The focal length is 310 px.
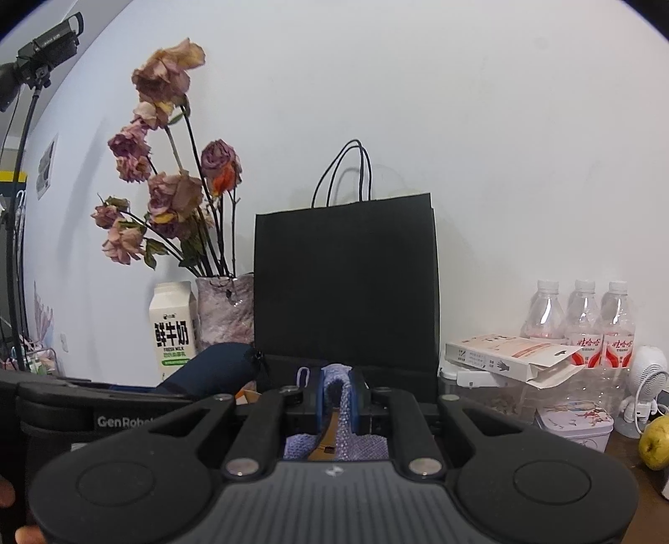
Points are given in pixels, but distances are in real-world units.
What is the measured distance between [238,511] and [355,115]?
0.54 meters

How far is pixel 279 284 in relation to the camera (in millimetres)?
416

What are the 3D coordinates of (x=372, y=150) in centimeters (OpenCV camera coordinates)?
(5.9, -24.1, 45.2)

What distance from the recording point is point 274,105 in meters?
0.51

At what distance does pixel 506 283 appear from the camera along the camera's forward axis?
1.316ft

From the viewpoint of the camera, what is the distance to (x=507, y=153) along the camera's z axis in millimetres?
371

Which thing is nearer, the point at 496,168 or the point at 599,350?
the point at 599,350

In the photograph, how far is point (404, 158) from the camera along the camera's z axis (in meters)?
0.43

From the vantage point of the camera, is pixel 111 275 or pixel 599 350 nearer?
pixel 599 350

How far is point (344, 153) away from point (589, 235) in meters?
0.40

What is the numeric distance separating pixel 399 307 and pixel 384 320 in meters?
0.03

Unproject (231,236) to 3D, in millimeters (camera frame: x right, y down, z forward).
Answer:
(-202, -127, 571)

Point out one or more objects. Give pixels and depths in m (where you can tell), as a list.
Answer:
- lilac knit bag (335, 379): 0.129 m
- yellow-green fruit (657, 444)
- stand (46, 46)
- water bottles (581, 322)
- floral tin (573, 423): 0.269 m

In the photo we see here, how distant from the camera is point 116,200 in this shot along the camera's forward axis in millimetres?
468

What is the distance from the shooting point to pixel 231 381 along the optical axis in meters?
0.20

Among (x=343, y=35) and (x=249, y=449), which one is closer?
(x=249, y=449)

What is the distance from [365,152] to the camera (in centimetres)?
41.8

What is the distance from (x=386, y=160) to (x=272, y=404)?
0.45 metres
